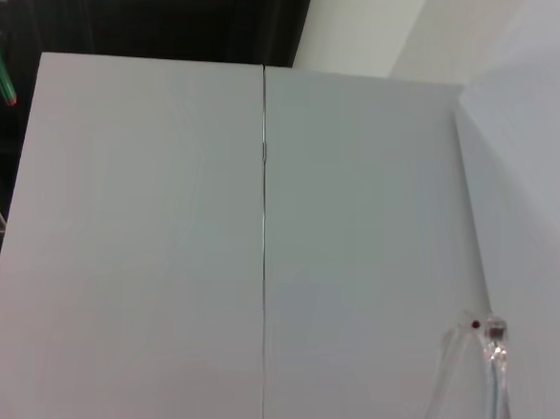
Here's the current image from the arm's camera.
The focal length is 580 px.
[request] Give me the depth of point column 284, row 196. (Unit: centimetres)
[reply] 91.2 cm
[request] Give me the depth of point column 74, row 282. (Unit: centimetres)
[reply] 84.3 cm
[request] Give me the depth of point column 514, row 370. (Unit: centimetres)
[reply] 76.2 cm
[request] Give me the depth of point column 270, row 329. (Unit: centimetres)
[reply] 84.2 cm
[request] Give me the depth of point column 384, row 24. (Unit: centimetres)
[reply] 154.8 cm
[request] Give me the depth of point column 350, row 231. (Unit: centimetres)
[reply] 88.9 cm
